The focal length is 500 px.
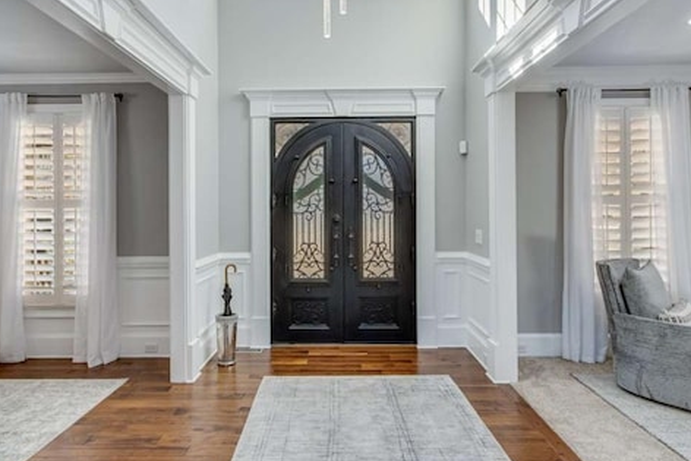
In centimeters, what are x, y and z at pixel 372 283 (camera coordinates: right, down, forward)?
(28, 54, 518)

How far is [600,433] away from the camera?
3.22 metres

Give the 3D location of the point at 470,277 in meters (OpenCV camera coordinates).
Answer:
(1.24, 0.46, 4.97)

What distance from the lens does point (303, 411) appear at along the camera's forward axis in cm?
354

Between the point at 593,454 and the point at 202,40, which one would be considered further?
the point at 202,40

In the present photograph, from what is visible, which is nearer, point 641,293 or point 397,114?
point 641,293

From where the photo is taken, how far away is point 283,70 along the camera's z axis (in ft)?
16.6

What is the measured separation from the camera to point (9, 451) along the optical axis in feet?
9.91

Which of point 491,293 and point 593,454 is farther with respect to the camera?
point 491,293

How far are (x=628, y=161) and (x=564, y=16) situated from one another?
2.29 metres

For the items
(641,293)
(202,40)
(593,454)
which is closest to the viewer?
(593,454)

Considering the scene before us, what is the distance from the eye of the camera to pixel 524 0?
11.3 feet

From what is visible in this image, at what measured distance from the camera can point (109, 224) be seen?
183 inches

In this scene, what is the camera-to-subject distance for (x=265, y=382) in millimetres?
4136

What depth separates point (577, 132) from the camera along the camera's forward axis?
453 centimetres

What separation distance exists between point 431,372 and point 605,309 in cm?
162

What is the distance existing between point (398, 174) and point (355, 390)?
219 cm

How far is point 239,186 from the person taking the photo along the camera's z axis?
5.10 meters

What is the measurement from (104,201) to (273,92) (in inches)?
75.2

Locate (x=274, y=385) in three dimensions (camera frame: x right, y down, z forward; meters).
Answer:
(-0.57, 1.24, 4.06)

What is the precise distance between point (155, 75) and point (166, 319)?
240cm

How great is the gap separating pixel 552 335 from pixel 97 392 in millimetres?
3978

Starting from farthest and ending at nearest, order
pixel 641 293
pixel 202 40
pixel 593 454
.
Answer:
pixel 202 40, pixel 641 293, pixel 593 454
